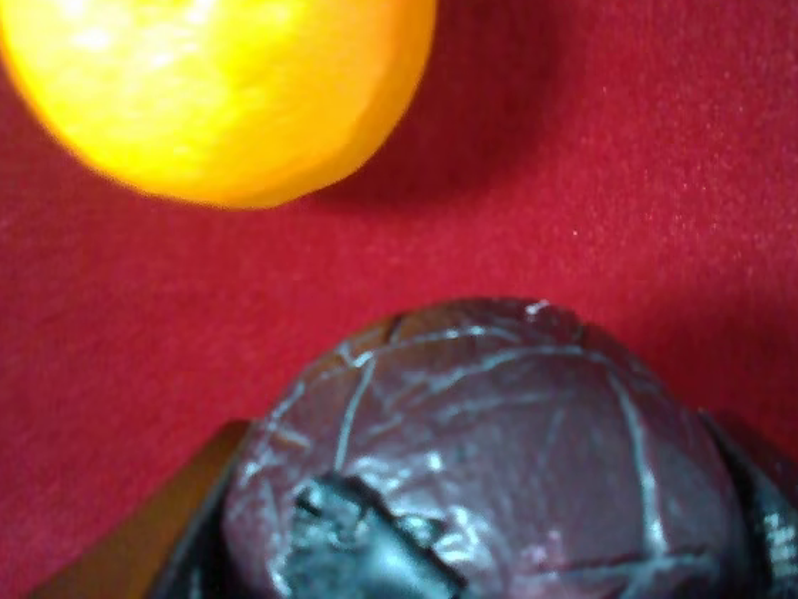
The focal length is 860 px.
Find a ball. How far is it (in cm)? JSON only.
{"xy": [490, 457], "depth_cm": 7.8}
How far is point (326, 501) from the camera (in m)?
0.079
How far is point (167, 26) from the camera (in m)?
0.130
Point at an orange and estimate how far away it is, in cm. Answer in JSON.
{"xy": [212, 51], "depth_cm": 13.1}
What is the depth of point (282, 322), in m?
0.207
